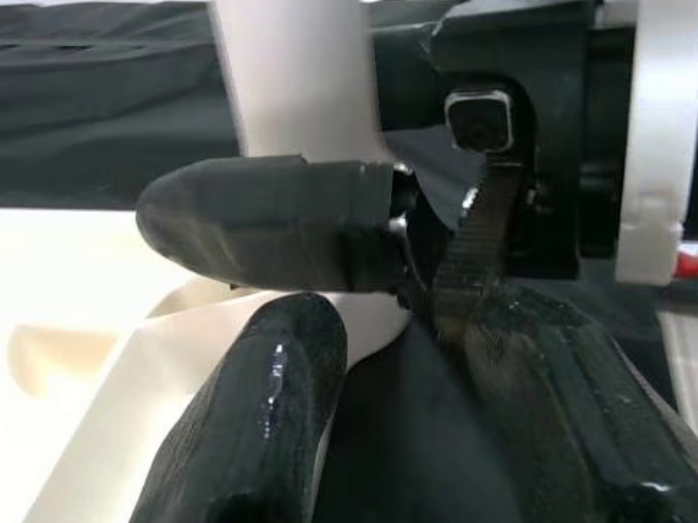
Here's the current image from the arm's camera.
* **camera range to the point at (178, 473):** 6.0cm.
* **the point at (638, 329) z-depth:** 22.3cm.
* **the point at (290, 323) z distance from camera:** 8.2cm.
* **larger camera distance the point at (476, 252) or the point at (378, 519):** The point at (378, 519).
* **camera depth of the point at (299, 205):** 10.3cm.
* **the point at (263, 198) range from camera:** 10.6cm.
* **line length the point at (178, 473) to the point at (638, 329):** 20.8cm.
